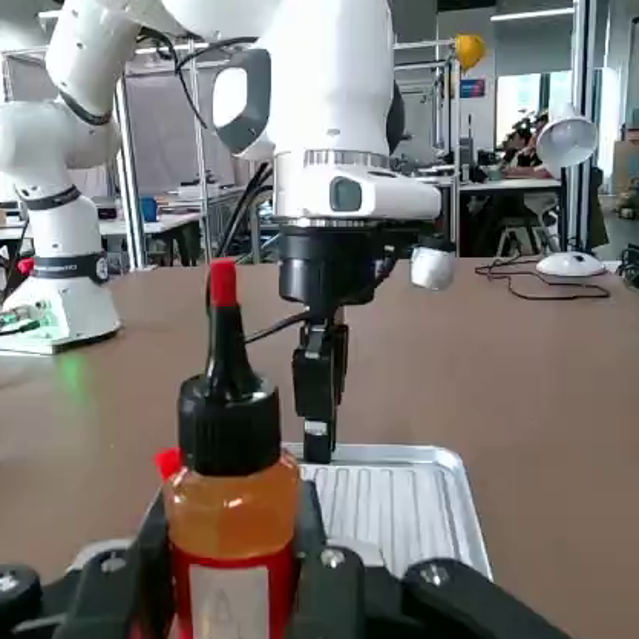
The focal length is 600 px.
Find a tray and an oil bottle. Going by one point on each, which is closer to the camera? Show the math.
Tray: at (397, 500), depth: about 50.1 cm
Oil bottle: at (233, 497), depth: about 11.5 cm
Comparison: 11.5 < 50.1
Closer: oil bottle
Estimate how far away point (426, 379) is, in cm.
76.5
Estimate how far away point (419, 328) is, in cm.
96.8
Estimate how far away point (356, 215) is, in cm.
39.3
